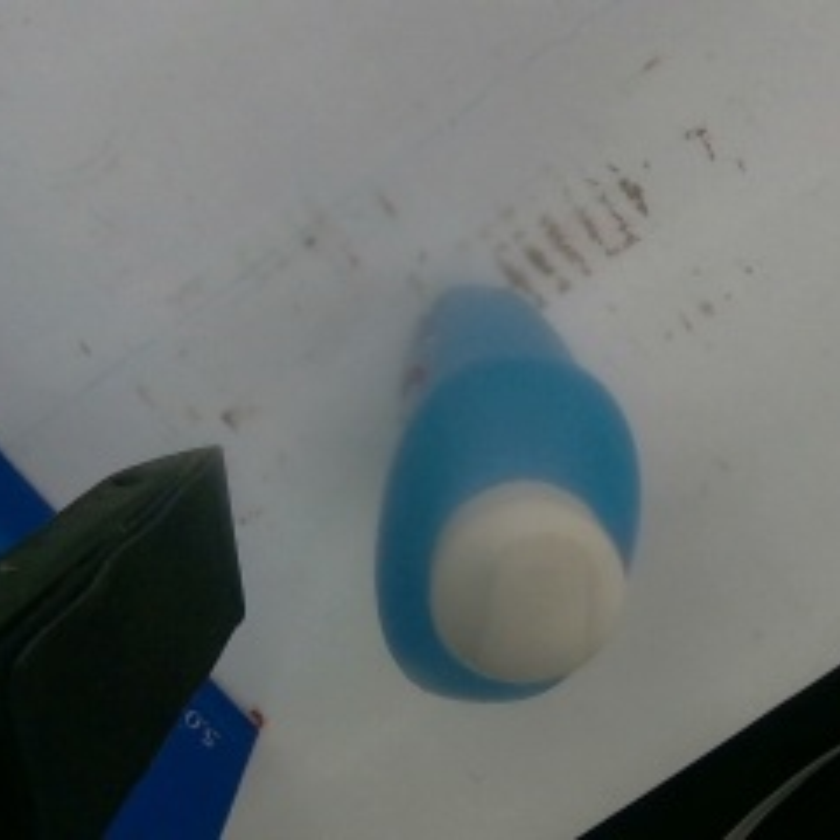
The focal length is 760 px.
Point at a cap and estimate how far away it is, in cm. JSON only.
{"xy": [523, 579], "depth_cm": 11.5}
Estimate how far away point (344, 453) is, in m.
0.31
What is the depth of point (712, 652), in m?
0.35
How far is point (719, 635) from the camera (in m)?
0.35
